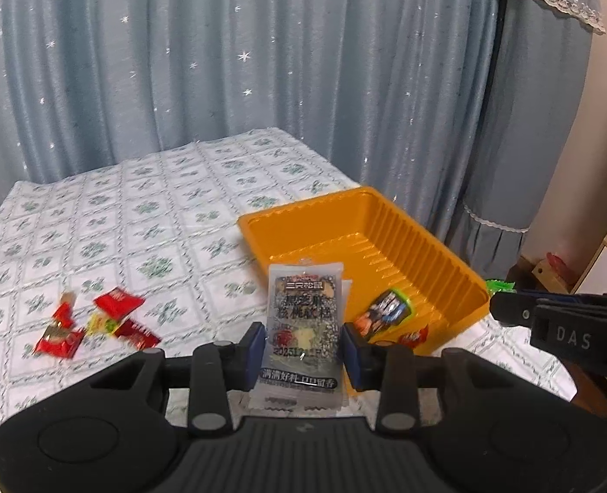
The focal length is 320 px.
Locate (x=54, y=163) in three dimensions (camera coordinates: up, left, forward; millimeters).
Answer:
(226, 671, 663)

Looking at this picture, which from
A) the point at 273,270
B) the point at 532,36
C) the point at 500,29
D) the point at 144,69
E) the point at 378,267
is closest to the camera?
the point at 273,270

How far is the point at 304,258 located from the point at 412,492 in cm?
42.1

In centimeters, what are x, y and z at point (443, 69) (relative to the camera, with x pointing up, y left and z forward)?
(70.9, -55.6, 106.4)

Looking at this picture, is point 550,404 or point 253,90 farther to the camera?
point 253,90

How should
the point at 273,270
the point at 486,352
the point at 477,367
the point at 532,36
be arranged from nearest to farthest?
the point at 477,367, the point at 273,270, the point at 486,352, the point at 532,36

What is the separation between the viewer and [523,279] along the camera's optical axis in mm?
1490

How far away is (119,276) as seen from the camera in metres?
0.414

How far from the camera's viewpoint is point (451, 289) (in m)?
0.364

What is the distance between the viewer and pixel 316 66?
90.6 cm

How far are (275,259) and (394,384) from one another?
385 millimetres

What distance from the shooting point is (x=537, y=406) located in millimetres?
54

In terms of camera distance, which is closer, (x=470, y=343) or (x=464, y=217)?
(x=470, y=343)

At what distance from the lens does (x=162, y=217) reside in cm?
52.9

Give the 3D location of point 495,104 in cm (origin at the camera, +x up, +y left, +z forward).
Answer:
(56.9, -76.3, 103.7)

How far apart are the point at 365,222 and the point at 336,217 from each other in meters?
0.051

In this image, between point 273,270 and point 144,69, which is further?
point 144,69

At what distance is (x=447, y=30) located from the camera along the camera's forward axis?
3.149 feet

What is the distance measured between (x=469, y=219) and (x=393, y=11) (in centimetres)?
93.8

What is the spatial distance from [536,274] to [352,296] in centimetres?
128.1

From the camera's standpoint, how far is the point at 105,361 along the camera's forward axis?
31.0cm

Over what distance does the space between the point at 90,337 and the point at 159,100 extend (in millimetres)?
630

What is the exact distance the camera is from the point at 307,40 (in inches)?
33.09
